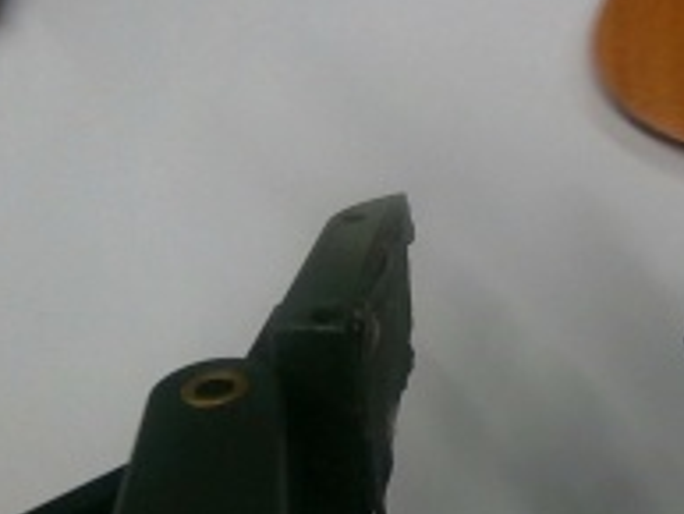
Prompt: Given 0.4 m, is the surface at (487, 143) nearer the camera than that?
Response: yes

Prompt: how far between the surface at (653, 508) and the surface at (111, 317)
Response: 0.115 m

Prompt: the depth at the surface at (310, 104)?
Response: 0.190 m

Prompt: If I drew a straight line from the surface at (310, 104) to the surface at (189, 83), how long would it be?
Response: 0.031 m

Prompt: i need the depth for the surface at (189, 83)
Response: 0.198 m

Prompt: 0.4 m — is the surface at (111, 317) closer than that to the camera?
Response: yes

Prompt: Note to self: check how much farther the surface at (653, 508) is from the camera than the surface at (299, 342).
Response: 0.062 m

